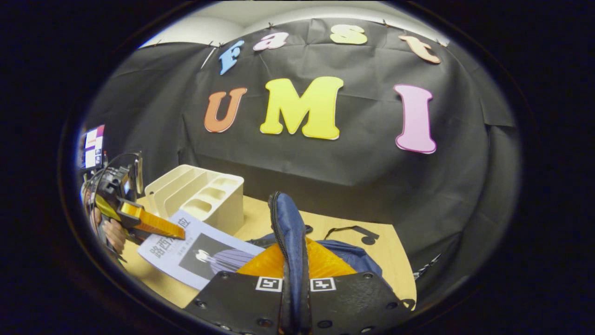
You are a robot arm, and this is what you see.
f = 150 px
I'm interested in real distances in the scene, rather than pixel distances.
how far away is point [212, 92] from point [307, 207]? 39.5 inches
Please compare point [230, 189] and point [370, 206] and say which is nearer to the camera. Point [230, 189]
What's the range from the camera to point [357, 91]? 17.9 inches
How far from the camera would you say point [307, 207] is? 25.8 inches
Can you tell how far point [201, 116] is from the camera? 31.8 inches
